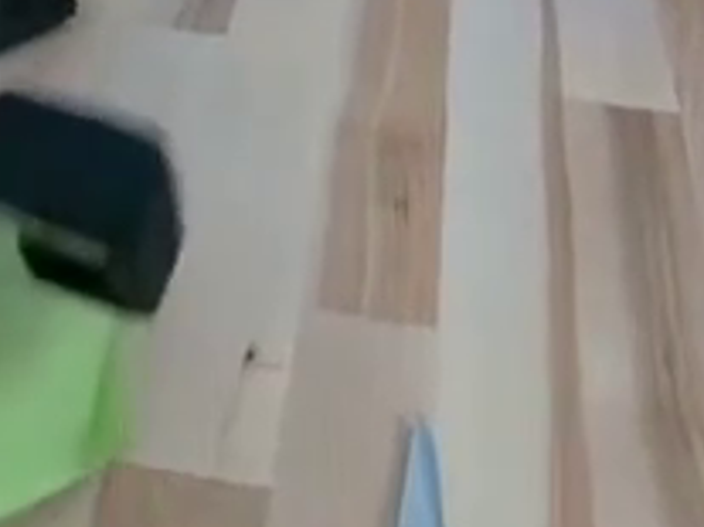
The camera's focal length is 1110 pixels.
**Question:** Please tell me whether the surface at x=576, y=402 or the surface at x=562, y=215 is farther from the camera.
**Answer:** the surface at x=562, y=215

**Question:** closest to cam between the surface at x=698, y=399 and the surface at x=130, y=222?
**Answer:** the surface at x=130, y=222

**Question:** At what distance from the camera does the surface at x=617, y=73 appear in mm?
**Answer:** 493 mm

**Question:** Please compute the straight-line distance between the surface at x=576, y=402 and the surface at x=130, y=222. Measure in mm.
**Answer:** 187 mm

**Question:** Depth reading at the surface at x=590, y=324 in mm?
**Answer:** 379 mm

